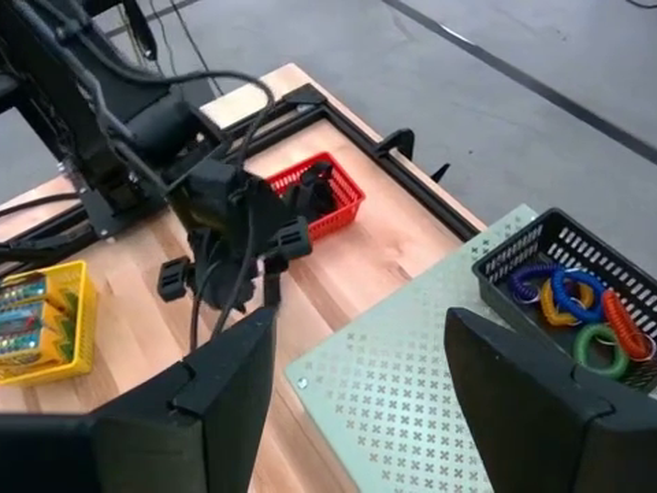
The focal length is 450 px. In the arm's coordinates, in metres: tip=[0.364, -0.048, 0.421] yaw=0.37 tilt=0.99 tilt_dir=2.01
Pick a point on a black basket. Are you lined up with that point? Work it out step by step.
Black basket: at (593, 293)
Going straight down, the gripper lands: below the picture
Error right in the picture ~ 0.213 m
Error up in the picture ~ 0.157 m
Picture right, in the arm's axes = (cos(yaw), sin(yaw)) = (cos(0.37), sin(0.37)) = (0.932, 0.362)
Picture up, in the arm's axes = (-sin(yaw), cos(yaw)) = (-0.362, 0.932)
Move = error right * picture right + error up * picture up = 0.213 * (0.932, 0.362) + 0.157 * (-0.362, 0.932) = (0.142, 0.223) m
New position = tip + move = (0.364, -0.048) + (0.142, 0.223) = (0.506, 0.175) m
Distance to move = sqrt(0.142**2 + 0.223**2) = 0.264 m
Lined up (within 0.02 m)? 0.264 >= 0.02, so no
